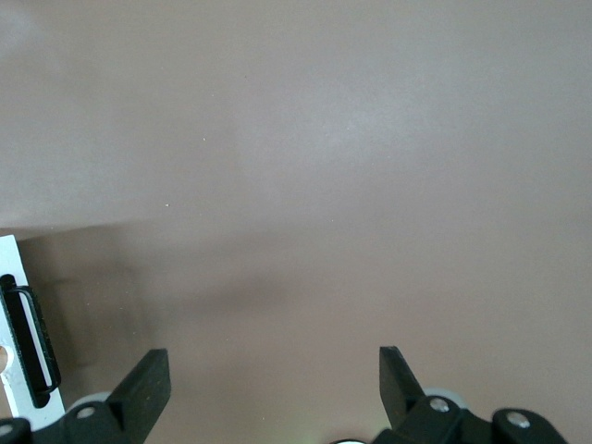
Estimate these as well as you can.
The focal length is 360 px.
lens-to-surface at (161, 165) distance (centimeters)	63.8
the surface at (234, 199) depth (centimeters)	64.4
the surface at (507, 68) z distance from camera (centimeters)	60.4
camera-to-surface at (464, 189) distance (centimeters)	63.3
